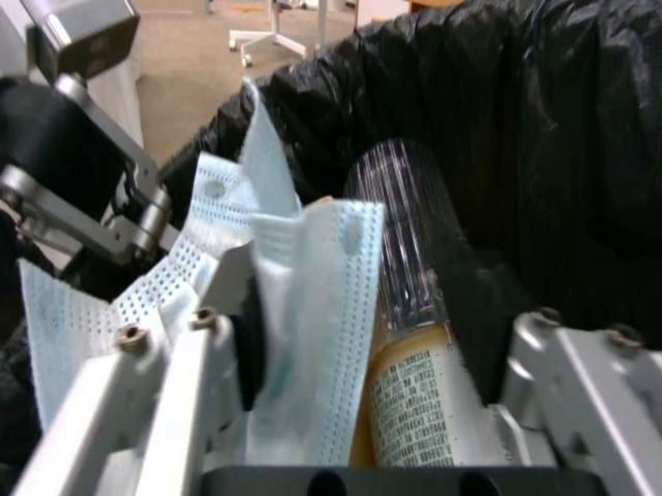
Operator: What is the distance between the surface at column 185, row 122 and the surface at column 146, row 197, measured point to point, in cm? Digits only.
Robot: 141.2
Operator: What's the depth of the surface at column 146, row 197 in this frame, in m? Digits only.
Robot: 0.151
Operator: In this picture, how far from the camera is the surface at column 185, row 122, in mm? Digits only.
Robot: 1402
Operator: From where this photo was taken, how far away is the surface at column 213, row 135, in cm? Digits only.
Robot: 18.4
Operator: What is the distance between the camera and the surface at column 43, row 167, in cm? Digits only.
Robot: 11.8
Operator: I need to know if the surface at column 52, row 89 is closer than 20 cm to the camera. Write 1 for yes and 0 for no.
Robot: 1
